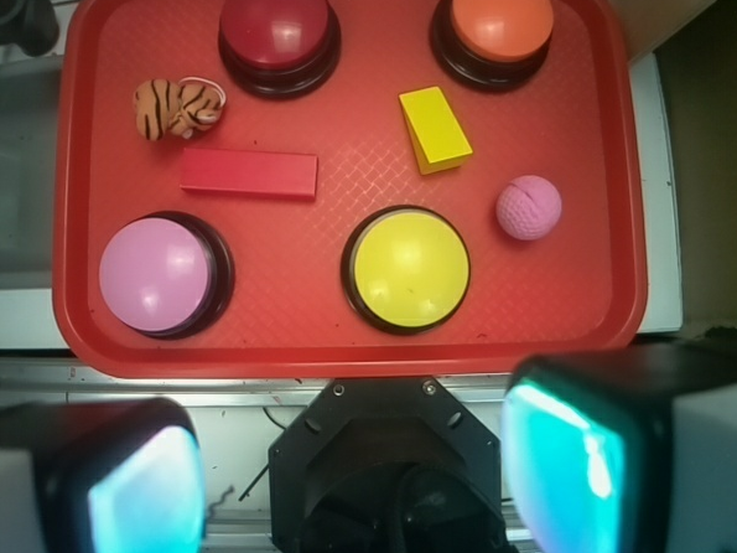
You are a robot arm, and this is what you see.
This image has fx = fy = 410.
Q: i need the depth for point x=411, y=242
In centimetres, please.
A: about 25.8 cm
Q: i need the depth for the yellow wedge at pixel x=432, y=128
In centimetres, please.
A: about 27.6 cm
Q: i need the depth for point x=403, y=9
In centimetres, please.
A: about 30.0 cm
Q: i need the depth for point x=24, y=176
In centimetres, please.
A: about 29.5 cm
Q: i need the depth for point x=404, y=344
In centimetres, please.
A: about 28.9 cm
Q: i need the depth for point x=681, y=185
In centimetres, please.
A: about 30.6 cm
